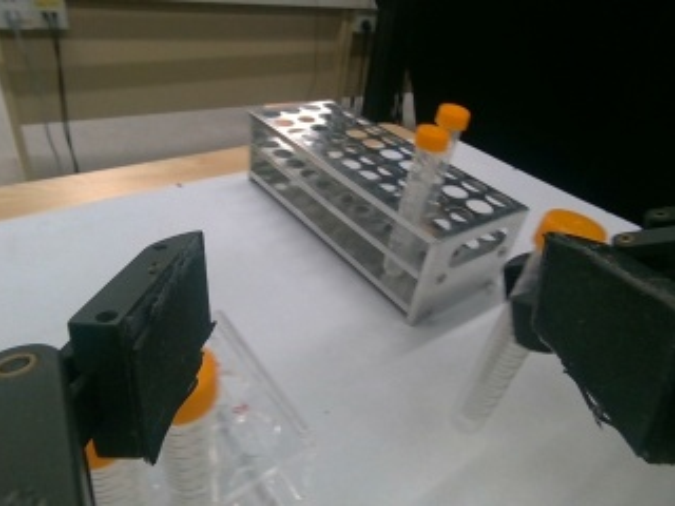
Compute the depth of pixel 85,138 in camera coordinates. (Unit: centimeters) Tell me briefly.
Roughly 205.9 cm from the viewpoint.
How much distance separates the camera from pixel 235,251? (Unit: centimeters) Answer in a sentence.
It's roughly 36.9 cm from the lens.
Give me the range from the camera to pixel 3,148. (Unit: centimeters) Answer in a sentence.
It's roughly 193.6 cm from the lens.
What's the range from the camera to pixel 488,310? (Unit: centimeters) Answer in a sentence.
Its depth is about 35.2 cm.
